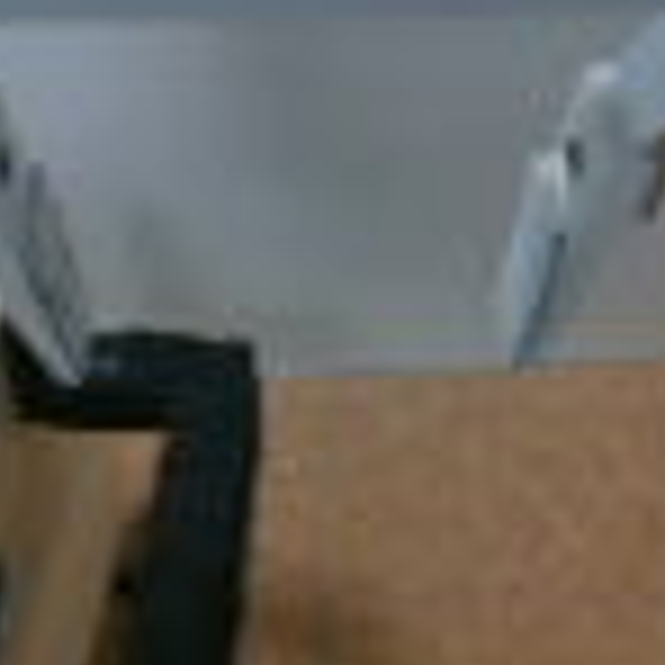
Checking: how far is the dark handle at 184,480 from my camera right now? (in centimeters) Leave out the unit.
26

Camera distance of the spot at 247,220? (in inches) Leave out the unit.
18

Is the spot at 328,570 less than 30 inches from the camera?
Yes.

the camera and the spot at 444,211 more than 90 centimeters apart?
No.

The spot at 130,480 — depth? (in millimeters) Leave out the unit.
473

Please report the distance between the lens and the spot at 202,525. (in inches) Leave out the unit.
10

